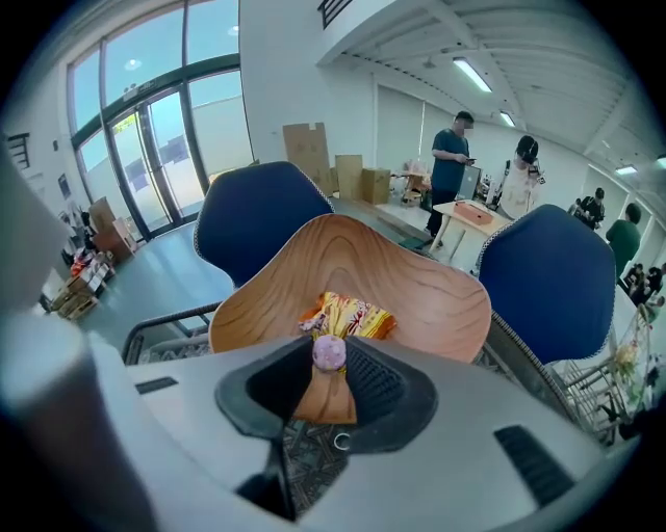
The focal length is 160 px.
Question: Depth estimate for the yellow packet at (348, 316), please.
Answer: roughly 15.7 cm

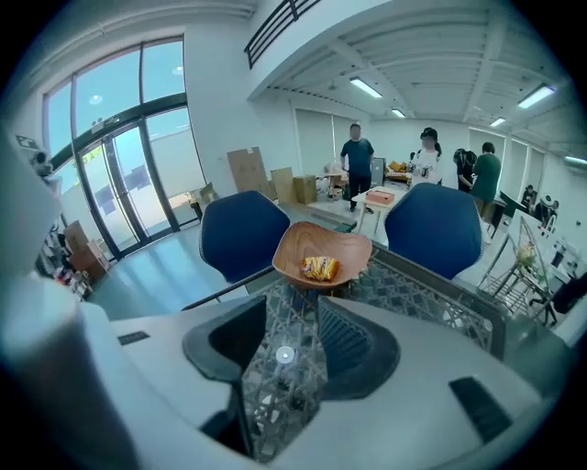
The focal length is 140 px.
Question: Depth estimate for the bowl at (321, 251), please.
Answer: roughly 42.7 cm

